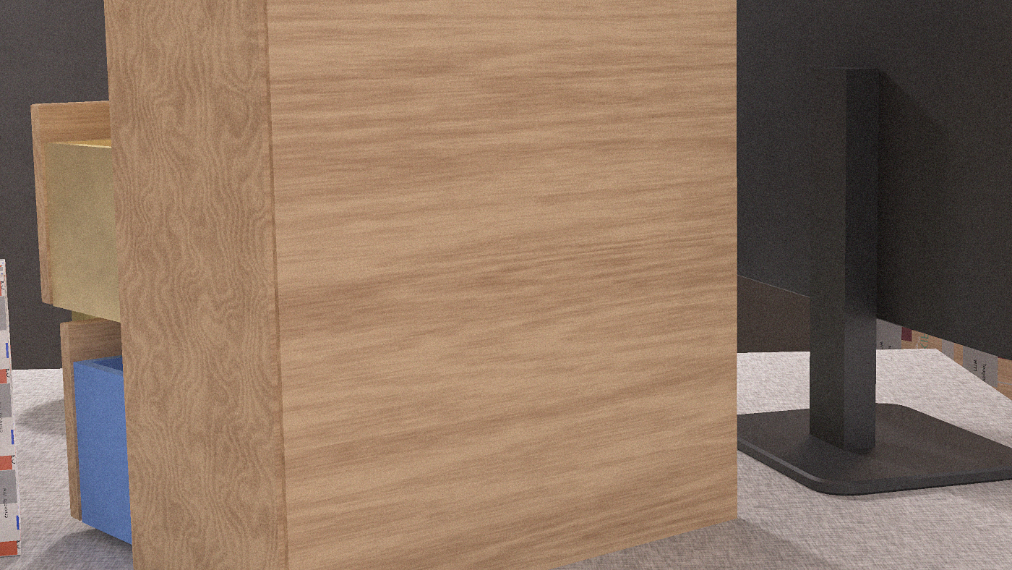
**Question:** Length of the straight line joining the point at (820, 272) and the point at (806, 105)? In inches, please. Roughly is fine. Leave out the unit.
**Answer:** 6

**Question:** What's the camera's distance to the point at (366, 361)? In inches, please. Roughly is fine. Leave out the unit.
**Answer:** 37

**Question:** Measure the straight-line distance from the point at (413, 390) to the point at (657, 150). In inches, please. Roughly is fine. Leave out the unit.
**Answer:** 9

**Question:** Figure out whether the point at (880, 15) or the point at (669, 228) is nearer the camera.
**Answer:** point at (669, 228)

